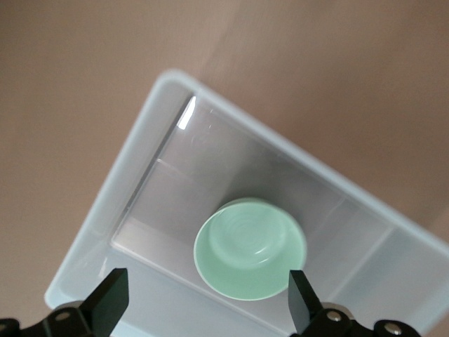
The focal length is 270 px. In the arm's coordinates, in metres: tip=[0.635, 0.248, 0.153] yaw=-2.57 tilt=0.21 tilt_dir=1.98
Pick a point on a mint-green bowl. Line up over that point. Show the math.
Mint-green bowl: at (250, 243)
Where the gripper would land: (222, 183)
Gap right in the picture ≈ 0.033 m
Gap up in the picture ≈ -0.080 m
Picture right, in the arm's axes = (cos(yaw), sin(yaw)) = (cos(-2.57), sin(-2.57)) = (-0.841, -0.541)
Picture up, in the arm's axes = (-sin(yaw), cos(yaw)) = (0.541, -0.841)
Move = gap right × picture right + gap up × picture up = 0.033 × (-0.841, -0.541) + (-0.080) × (0.541, -0.841) = (-0.071, 0.049) m
New position = tip + move = (0.635, 0.248) + (-0.071, 0.049) = (0.564, 0.297) m
Distance to move = √((-0.071)² + 0.049²) = 0.086 m
Lined up to begin with (within 0.02 m)? 0.086 ≥ 0.02, so no
